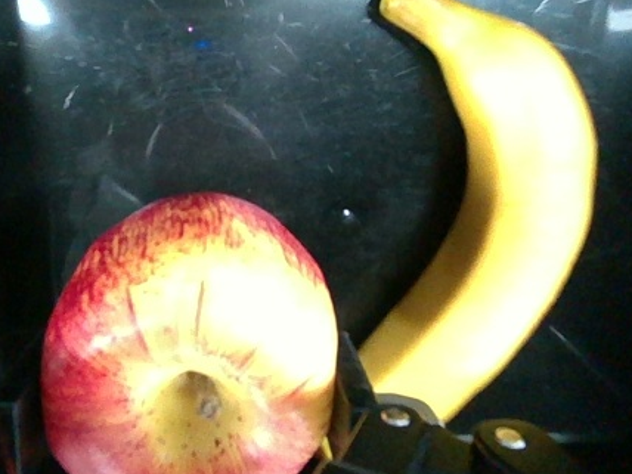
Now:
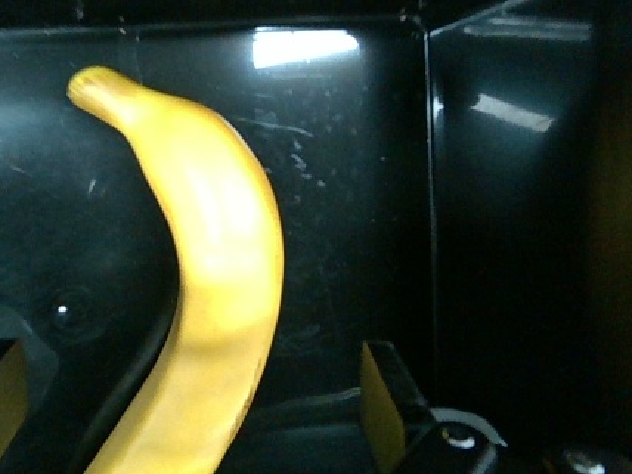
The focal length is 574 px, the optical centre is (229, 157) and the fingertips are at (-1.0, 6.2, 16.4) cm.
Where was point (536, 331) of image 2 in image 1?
out of view
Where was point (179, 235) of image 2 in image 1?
[493, 150]
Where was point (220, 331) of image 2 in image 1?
[532, 243]
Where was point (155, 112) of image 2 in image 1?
[480, 29]
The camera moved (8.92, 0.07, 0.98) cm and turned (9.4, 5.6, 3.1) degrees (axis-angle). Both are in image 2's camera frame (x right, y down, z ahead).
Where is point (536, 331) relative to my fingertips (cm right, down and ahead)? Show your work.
In image 1: out of view, so can't triangulate
Estimated depth ≈ 18.1 cm
Right of the camera ≈ 9.8 cm
Down from the camera ≈ 5.6 cm
Offset = (right, down, depth) - fingertips = (9.8, 5.6, 18.1) - (-1.0, 6.2, 16.4) = (10.8, -0.6, 1.7) cm
Between the fingers? no
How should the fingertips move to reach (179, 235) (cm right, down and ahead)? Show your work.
In image 1: (493, 150)
Lens distortion: small
With the camera's turn undone = (493, 150) rotated by (-9.4, -5.6, -3.1) degrees = (432, 231)
Parallax in x = 432 - 179 = 253 px
Pixels from centre = 432 - 229 = 203 px
Depth = (focal length * move right - pixels from centre * move ahead) / parallax = (574 * 8.92 - 203 * 0.98) / 253 = (5120.08 - 198.94) / 253 = 4921.14 / 253 = 19.5 cm
Right of the camera = (x - centre x) * depth / focal length = (179 - 229) * 19.5 / 574 = -1.7 cm
Down from the camera = (y - centre y) * depth / focal length = (235 - 157) * 19.5 / 574 = 2.6 cm
Offset = (right, down, depth) - fingertips = (-1.7, 2.6, 19.5) - (-1.0, 6.2, 16.4) = (-0.7, -3.6, 3.1) cm
Between the fingers? no
